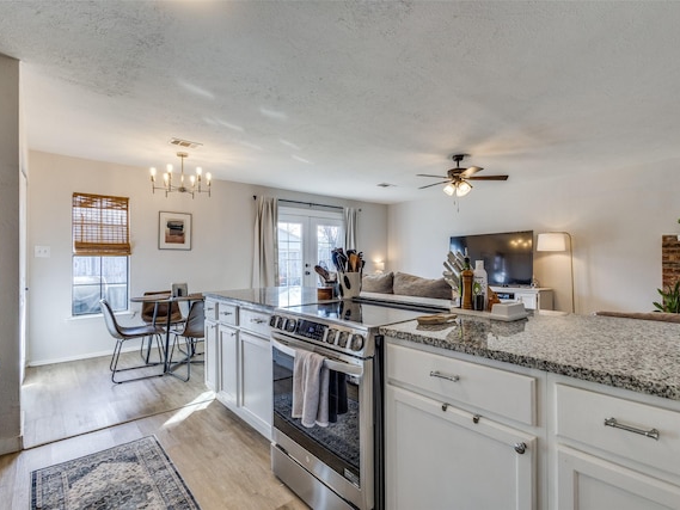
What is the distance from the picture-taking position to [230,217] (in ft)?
18.4

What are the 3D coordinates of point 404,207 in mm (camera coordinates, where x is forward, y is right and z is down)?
(7452, 1363, -1007)

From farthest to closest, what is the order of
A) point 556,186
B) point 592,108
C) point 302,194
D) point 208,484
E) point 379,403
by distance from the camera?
1. point 302,194
2. point 556,186
3. point 592,108
4. point 208,484
5. point 379,403

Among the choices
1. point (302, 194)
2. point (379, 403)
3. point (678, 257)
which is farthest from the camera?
point (302, 194)

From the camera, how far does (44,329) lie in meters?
4.25

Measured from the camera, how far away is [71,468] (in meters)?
2.12

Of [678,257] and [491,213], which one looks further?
[491,213]

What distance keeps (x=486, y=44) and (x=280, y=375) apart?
215cm

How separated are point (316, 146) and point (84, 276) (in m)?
3.27

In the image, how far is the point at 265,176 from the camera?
5.20 metres

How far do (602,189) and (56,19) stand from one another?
5674mm

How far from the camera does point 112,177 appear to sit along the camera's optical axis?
183 inches

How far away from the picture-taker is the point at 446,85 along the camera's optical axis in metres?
2.40

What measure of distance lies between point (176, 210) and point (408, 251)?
4365mm

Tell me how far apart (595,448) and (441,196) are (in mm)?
6033

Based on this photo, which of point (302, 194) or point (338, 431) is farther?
point (302, 194)

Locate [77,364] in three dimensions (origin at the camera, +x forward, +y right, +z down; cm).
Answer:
(420, -298, 125)

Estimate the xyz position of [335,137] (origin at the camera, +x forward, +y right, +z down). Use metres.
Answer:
(3.51, -0.04, -1.15)

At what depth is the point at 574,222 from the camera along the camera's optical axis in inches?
194

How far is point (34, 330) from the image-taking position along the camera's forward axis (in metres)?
4.18

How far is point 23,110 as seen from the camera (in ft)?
9.32

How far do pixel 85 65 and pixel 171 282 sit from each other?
3.28m
